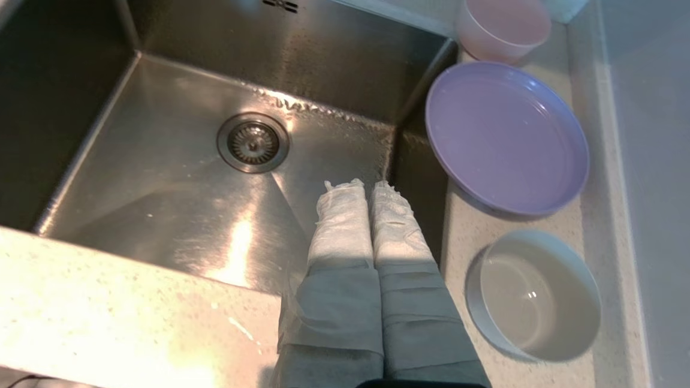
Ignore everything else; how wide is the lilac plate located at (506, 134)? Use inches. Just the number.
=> 7.8
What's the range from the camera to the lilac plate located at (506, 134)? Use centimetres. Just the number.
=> 44.6
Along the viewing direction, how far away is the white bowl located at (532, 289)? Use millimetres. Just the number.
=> 393
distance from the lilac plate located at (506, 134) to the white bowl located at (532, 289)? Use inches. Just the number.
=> 7.1
